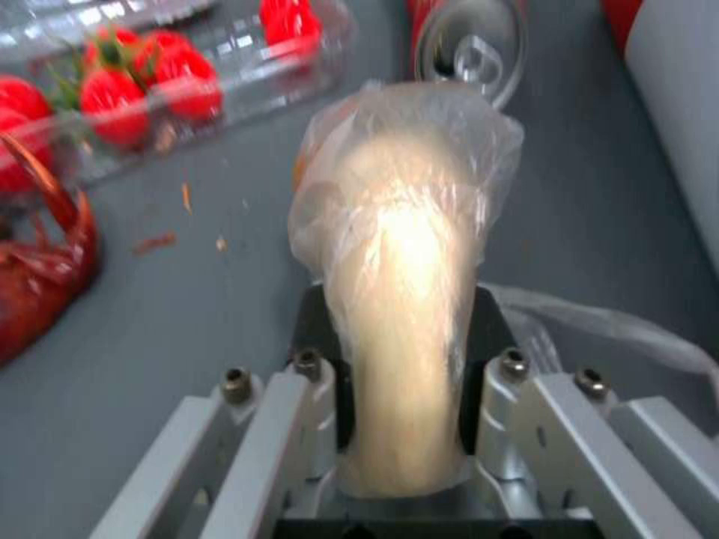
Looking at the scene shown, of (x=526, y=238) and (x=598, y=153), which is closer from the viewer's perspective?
(x=526, y=238)

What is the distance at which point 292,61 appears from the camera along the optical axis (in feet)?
0.631

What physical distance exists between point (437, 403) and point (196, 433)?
52 mm

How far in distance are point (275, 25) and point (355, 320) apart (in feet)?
0.604

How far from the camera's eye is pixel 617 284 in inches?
5.74

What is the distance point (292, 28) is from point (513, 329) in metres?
0.178

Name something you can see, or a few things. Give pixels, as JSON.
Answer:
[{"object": "beige wad", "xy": [404, 239]}]

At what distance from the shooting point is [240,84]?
18.4 cm

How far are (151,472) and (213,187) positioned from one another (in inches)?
5.52

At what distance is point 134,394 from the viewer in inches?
5.18

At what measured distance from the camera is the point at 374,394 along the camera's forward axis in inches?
3.40

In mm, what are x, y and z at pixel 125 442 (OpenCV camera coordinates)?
(-80, 44, 123)

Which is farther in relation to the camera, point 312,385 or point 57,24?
point 57,24

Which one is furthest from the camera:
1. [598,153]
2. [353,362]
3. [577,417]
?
[598,153]

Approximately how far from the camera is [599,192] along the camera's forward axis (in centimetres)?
17.2

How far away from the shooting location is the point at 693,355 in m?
0.129

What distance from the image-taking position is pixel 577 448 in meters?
0.063

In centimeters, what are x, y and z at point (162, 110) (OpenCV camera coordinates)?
(-9.7, -5.9, 17.8)
